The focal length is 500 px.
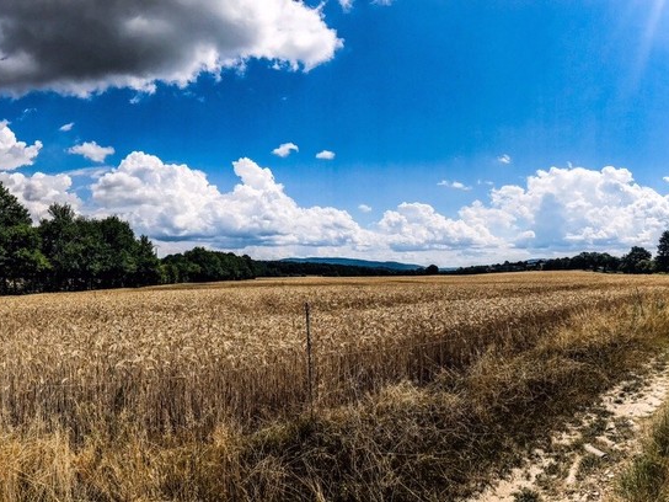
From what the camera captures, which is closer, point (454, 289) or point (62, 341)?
point (62, 341)

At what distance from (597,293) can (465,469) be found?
34190 mm

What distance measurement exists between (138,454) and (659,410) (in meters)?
8.64

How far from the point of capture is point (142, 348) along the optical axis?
33.4 ft

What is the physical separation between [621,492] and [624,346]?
33.9 ft

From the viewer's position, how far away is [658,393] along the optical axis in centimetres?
1020

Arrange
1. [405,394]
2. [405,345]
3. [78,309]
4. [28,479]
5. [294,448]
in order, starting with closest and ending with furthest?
[28,479] → [294,448] → [405,394] → [405,345] → [78,309]

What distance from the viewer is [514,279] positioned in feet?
247

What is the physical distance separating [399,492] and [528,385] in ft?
16.6

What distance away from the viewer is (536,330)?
1586 centimetres

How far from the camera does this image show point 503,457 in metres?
6.99

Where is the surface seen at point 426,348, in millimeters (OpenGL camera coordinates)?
(2114, -2255, -11515)

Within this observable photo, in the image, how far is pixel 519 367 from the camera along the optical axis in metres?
10.9

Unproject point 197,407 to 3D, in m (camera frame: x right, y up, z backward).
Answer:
(-2.18, -2.50, -8.00)

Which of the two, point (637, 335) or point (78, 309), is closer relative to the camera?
point (637, 335)

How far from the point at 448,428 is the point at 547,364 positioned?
4.95 metres

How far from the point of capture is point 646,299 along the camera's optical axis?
29.2 m

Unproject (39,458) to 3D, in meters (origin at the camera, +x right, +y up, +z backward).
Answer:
(-3.45, -2.43, -5.90)

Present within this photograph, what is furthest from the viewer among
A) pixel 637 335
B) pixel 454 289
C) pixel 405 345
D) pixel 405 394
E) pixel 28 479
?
pixel 454 289

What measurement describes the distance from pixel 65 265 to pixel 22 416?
72.6 m

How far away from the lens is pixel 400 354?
1079 cm

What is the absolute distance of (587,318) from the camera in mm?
18988

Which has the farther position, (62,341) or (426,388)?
(62,341)
